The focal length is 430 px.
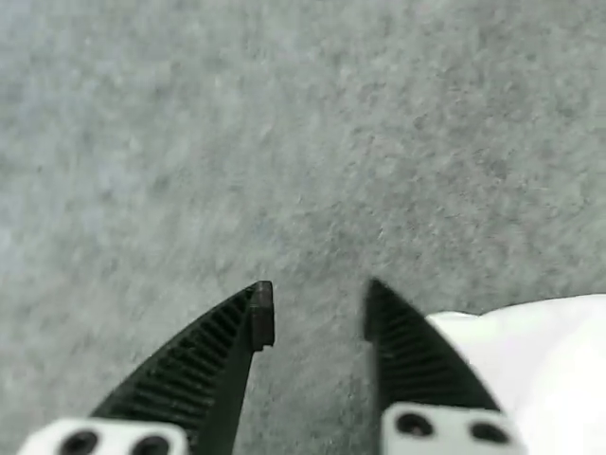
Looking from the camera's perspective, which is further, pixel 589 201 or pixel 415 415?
pixel 589 201

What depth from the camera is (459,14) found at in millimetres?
149

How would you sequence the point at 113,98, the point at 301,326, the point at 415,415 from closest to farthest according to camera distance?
the point at 415,415 < the point at 113,98 < the point at 301,326

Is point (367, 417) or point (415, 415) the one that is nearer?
point (415, 415)

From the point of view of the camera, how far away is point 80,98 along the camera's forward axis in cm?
13.3

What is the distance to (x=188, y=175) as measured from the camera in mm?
141

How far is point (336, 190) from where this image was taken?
150 mm

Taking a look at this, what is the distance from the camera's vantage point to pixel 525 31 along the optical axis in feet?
0.506

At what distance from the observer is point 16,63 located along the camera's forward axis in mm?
129

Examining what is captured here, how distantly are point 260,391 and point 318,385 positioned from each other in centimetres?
2.1

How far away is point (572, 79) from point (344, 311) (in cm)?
12.0

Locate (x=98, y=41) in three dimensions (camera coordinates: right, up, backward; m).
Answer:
(-0.059, 0.055, -0.131)

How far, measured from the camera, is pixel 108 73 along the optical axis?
13.3 centimetres

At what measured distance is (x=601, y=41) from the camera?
16.0cm

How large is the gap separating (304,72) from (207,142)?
0.040m

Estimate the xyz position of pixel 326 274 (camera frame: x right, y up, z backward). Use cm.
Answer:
(1.1, -1.8, -15.4)

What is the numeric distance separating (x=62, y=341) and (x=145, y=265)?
3.6cm

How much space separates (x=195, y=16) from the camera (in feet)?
0.444

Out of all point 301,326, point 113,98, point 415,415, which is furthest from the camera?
point 301,326

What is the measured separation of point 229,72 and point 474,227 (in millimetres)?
104

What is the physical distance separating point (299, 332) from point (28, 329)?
3.50 inches

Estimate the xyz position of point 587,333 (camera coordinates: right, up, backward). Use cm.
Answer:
(11.6, -4.3, -17.0)
